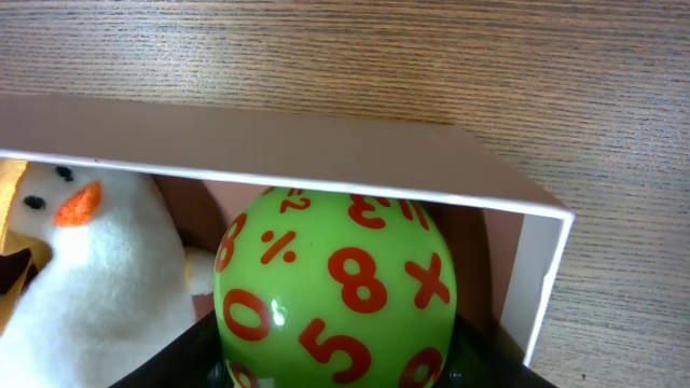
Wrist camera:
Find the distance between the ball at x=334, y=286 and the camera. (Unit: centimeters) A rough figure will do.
7

